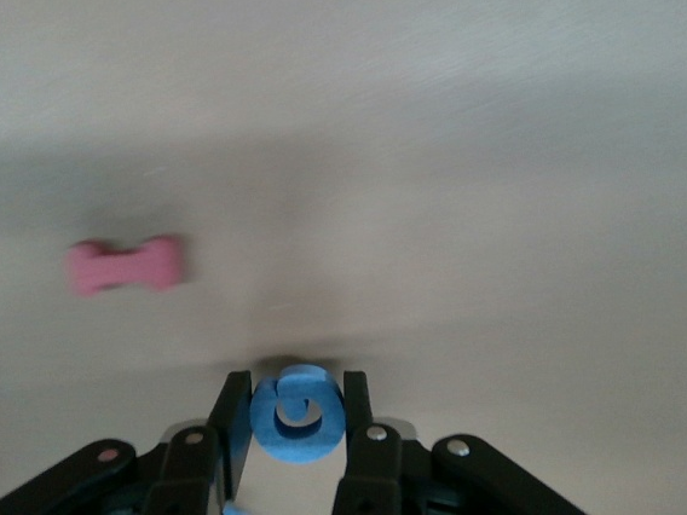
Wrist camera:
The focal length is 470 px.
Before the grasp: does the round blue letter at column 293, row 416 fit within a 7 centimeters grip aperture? Yes.
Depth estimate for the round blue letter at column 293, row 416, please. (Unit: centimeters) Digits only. 14.9
